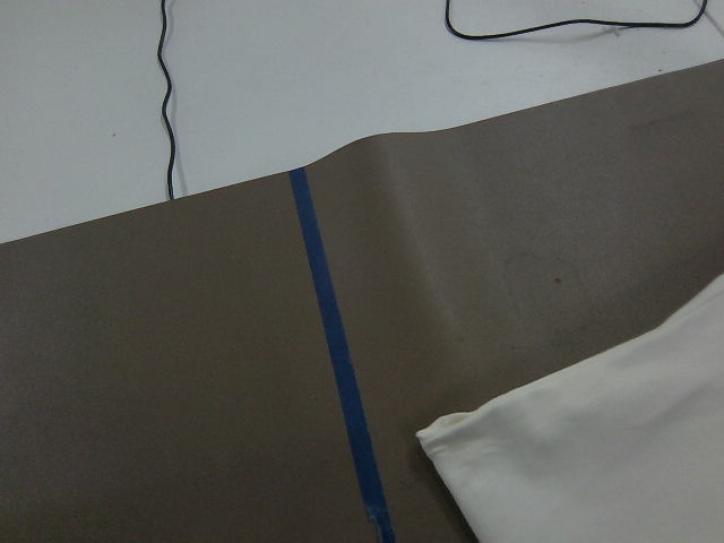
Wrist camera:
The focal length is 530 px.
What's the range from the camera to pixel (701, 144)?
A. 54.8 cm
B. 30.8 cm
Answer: B
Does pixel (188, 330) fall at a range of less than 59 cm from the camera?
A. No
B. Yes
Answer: B
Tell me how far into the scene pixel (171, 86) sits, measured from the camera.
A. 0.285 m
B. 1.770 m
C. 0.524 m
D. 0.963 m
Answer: C
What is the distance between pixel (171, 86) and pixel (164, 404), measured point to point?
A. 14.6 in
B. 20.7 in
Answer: A
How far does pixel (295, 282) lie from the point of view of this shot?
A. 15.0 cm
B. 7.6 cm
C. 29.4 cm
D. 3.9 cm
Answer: C
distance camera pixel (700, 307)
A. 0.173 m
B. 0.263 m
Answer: B
